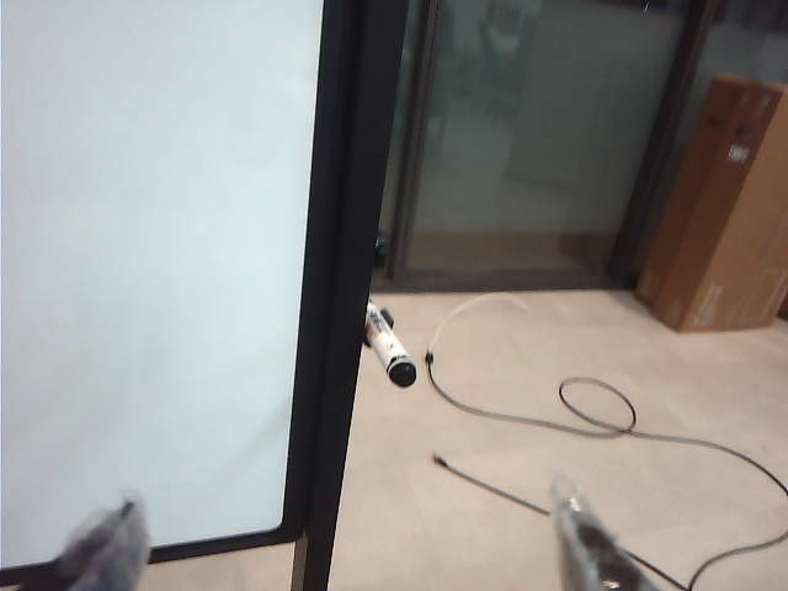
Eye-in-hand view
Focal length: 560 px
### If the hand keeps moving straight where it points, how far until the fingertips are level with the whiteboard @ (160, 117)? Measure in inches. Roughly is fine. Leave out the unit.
8

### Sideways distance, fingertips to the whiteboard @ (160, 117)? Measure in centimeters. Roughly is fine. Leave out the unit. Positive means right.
-10

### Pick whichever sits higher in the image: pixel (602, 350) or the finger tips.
pixel (602, 350)

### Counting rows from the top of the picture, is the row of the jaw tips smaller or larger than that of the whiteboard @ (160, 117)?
larger

